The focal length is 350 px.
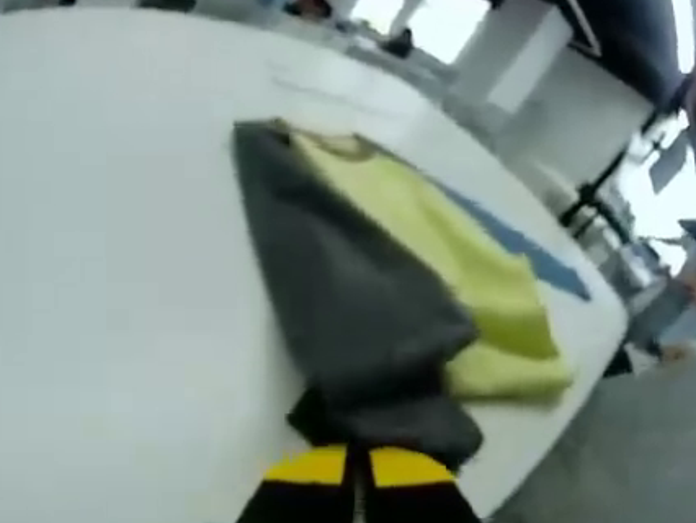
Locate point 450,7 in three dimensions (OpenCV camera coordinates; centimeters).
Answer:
(153.8, -404.6, 421.2)

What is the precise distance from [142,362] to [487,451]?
0.651 feet

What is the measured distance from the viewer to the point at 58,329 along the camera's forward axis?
114 mm

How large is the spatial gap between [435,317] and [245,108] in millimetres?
326

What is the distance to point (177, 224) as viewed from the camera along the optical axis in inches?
7.64

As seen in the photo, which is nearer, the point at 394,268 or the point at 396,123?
the point at 394,268

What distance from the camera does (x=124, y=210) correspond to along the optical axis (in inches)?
7.11

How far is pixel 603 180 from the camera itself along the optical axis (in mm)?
874

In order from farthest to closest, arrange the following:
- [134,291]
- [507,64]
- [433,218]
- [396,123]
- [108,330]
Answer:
[507,64], [396,123], [433,218], [134,291], [108,330]

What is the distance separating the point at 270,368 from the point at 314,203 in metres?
0.12

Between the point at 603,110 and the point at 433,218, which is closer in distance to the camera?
the point at 433,218

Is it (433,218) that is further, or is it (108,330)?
(433,218)

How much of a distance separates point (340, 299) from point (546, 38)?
488.0cm

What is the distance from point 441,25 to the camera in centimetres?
435.5

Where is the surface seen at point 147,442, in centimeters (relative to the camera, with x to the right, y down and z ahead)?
(-7.9, 6.7, 10.5)

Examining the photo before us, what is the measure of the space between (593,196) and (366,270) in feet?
3.30

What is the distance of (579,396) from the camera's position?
0.908 ft

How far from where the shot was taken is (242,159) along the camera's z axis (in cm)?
27.2

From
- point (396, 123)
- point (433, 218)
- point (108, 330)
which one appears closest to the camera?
point (108, 330)

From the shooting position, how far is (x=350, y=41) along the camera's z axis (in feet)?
7.27

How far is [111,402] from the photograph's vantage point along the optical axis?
108 mm

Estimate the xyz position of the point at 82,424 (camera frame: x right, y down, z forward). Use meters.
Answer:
(-0.105, 0.059, 0.095)

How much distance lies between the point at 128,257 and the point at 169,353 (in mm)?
62
